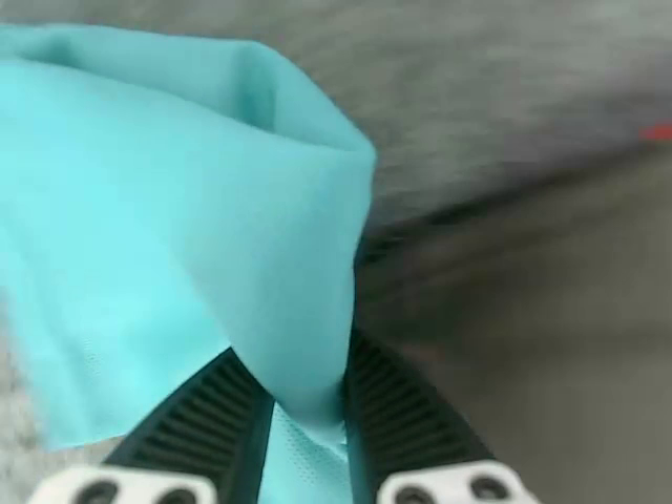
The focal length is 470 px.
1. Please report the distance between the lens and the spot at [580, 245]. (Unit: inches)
Approx. 7.3 inches
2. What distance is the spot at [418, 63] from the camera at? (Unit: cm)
Approx. 17.5 centimetres
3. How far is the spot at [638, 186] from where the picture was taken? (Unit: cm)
Approx. 18.0 centimetres
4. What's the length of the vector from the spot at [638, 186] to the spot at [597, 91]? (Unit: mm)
Approx. 39 millimetres
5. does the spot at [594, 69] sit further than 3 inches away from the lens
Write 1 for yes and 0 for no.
1
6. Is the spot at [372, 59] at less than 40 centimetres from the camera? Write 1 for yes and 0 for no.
1
